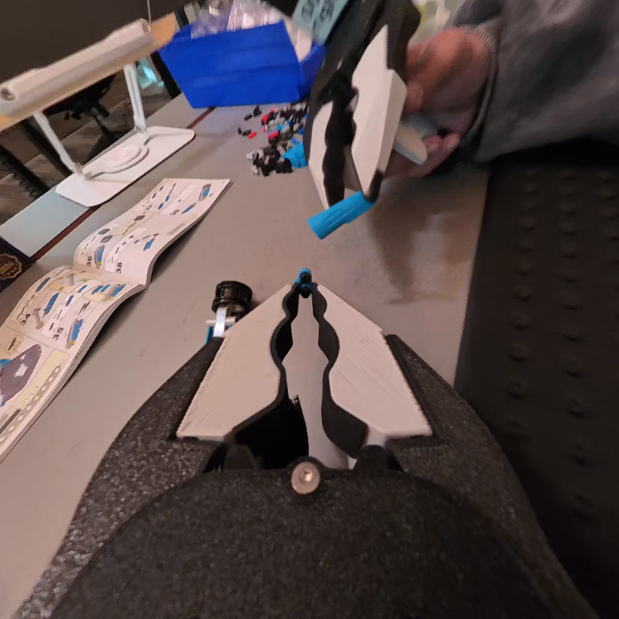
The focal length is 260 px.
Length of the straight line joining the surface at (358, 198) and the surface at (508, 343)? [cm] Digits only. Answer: 12.1
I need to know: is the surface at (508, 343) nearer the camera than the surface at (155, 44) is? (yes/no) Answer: Yes
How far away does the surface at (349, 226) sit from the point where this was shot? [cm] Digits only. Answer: 26.1
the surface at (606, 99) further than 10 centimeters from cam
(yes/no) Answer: Yes
